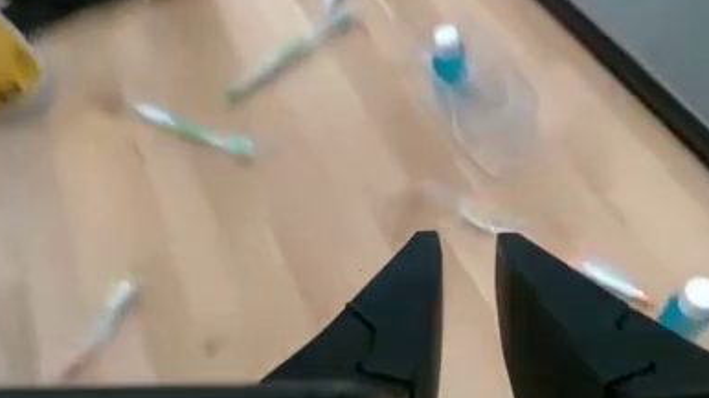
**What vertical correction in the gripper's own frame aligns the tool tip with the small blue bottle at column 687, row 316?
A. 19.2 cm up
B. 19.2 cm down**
B

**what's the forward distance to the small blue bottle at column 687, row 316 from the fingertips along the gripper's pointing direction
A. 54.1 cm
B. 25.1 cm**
B

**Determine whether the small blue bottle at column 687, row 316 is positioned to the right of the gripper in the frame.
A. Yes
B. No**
A

